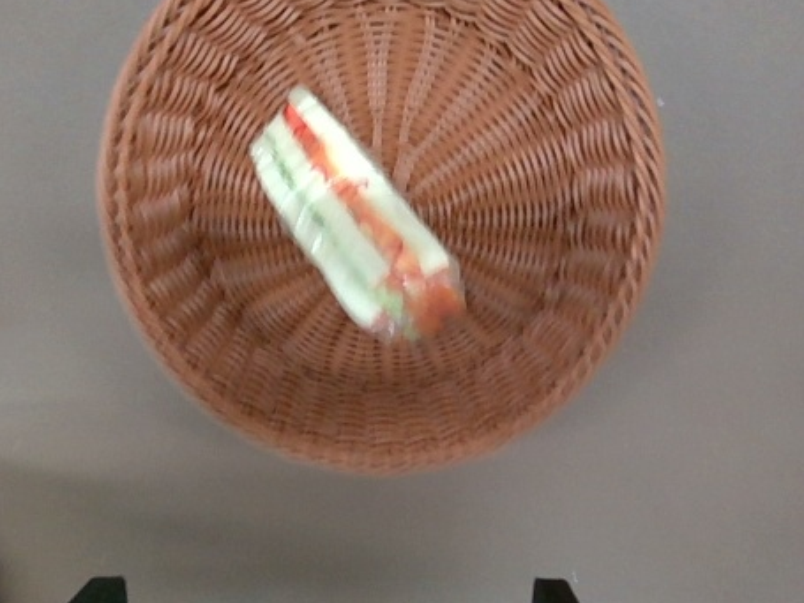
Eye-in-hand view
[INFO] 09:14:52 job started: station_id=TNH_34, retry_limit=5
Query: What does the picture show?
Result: A wrapped sandwich lies in a round, brown woven basket on a plain grey surface.
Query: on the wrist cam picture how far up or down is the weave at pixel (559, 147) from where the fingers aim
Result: That's 137mm up, gripper frame.
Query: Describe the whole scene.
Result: Seen from above, a round brown basket sits on a plain grey surface with a sandwich in clear wrapping inside it. The sandwich has white bread with red, orange and green filling. Two dark gripper tips show at the bottom edge of the photo.
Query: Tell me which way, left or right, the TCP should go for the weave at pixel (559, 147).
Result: Right, no doubt.
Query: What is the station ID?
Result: The station ID is TNH_34.
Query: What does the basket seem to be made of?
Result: Woven wicker or wicker-like plastic
